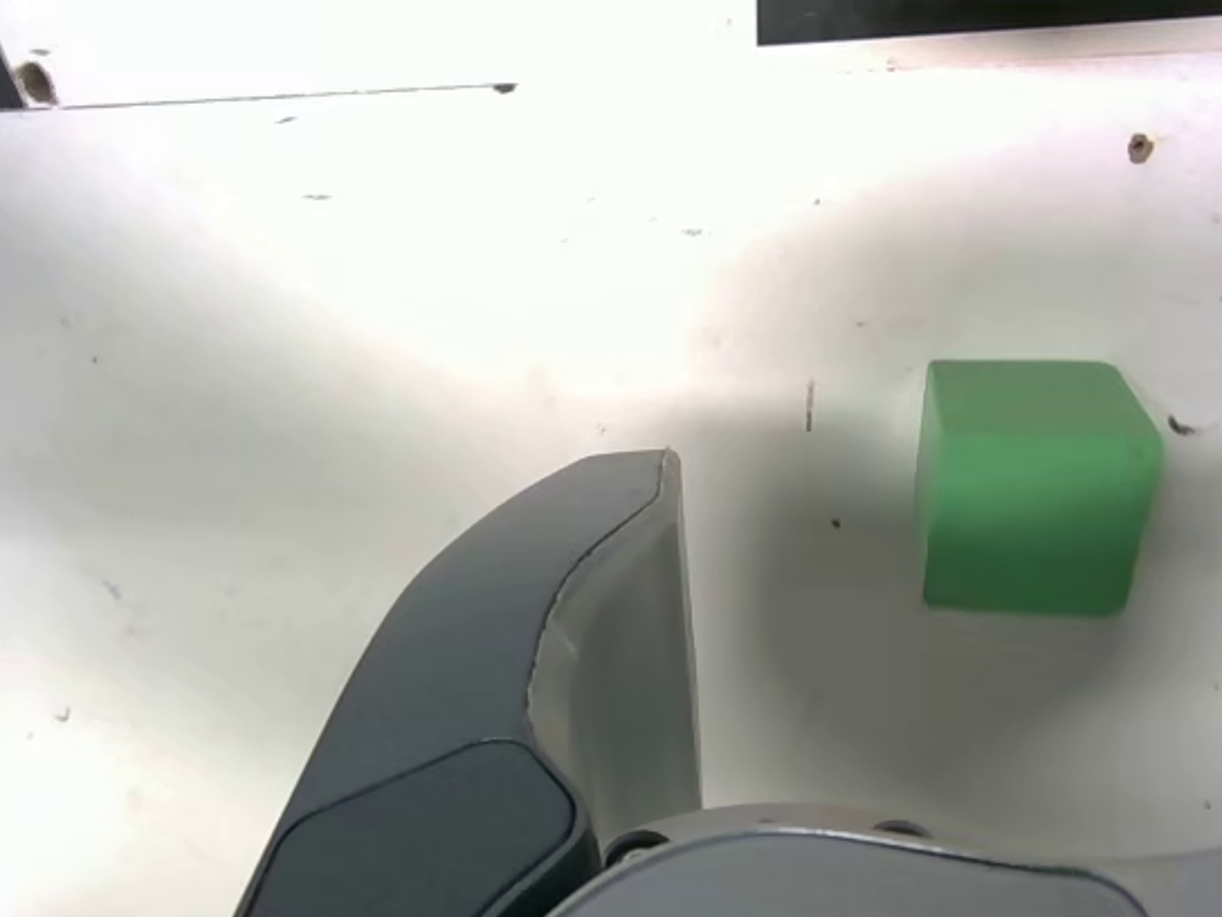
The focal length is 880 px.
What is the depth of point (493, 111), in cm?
18.4
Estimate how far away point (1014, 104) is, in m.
0.167
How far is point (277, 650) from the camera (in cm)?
28.2
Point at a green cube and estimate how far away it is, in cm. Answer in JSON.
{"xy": [1034, 484], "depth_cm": 16.1}
